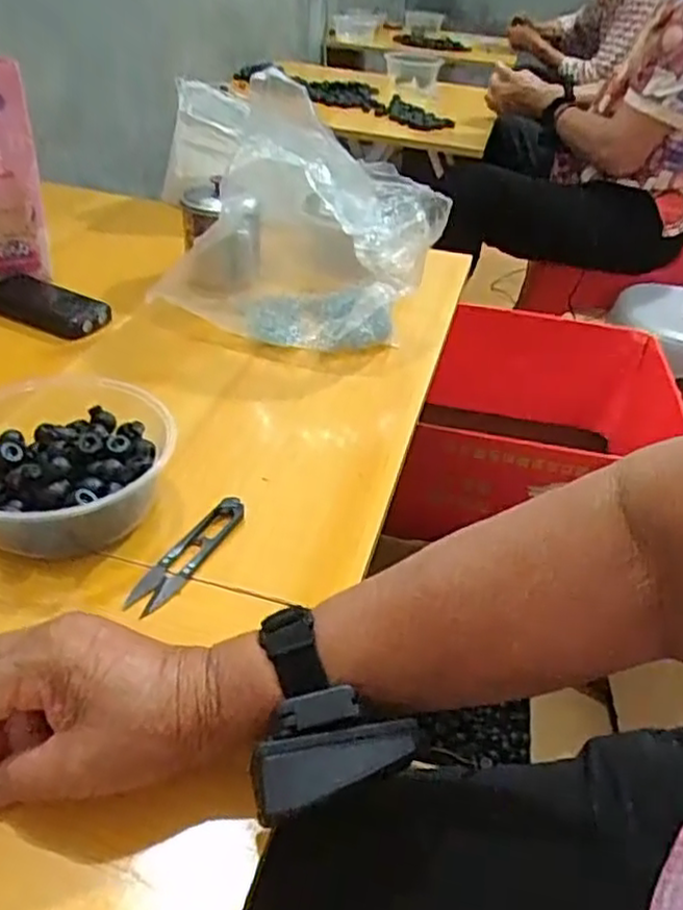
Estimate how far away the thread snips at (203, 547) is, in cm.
45.0
